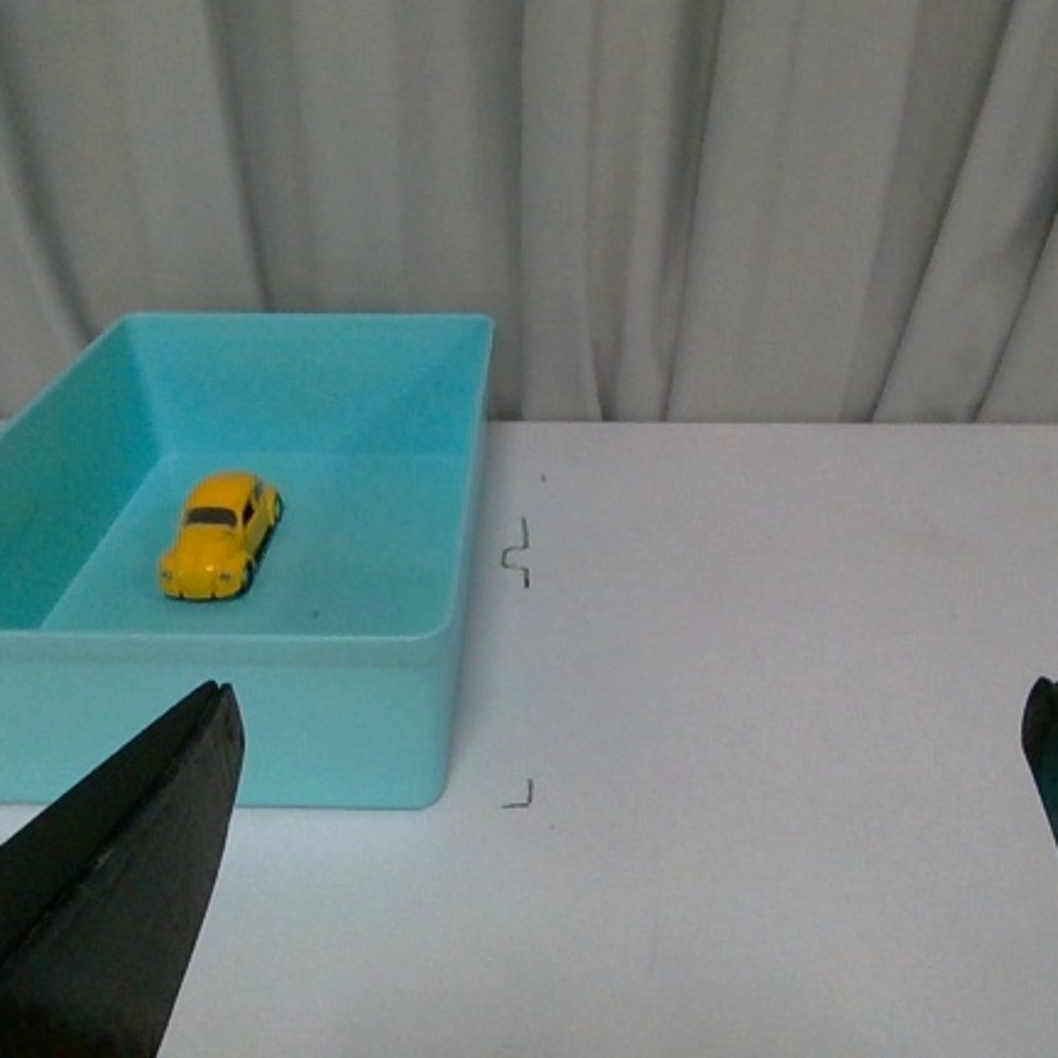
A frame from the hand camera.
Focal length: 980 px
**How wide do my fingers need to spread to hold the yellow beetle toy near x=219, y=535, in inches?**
1.8 inches

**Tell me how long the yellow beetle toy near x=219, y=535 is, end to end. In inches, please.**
3.1 inches

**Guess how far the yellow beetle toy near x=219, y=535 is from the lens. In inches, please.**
20.3 inches

